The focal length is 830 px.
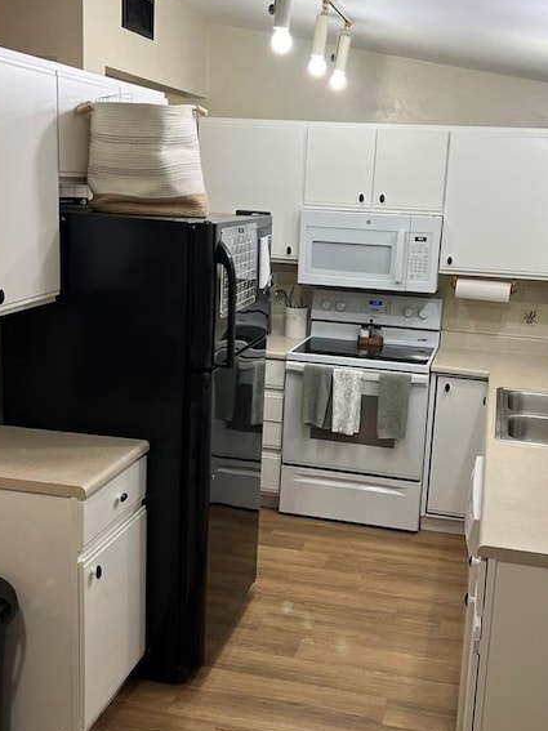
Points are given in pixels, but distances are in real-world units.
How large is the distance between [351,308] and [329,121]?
1046 mm

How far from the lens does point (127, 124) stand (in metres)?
2.53

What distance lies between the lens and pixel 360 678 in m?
2.98

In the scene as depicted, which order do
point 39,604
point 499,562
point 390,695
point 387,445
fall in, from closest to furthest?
point 499,562, point 39,604, point 390,695, point 387,445

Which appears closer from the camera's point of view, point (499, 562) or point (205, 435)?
point (499, 562)

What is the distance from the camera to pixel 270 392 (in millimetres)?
4279

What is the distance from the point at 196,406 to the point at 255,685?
3.35ft

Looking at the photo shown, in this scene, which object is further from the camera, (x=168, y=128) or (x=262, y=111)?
(x=262, y=111)

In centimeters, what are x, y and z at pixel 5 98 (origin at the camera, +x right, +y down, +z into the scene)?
(-70, -70, 220)

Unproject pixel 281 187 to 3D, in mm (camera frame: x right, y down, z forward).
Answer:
(43, -960, 4461)

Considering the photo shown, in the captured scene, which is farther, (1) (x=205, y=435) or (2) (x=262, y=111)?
(2) (x=262, y=111)

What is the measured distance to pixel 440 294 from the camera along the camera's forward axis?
15.2ft

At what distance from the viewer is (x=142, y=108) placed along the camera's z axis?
2.52 metres

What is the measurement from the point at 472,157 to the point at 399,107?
0.64 metres

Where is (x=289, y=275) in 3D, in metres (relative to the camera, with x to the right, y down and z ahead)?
(0.09, -0.53, 4.85)

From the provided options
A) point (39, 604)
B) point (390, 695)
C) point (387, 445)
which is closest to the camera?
point (39, 604)

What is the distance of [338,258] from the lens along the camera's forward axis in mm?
4403

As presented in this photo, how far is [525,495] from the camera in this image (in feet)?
7.86

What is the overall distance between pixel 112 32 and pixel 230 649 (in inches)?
101

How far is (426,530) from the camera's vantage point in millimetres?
4239

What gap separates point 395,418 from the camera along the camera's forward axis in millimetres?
4040

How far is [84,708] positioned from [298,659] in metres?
0.91

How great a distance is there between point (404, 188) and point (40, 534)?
2729 millimetres
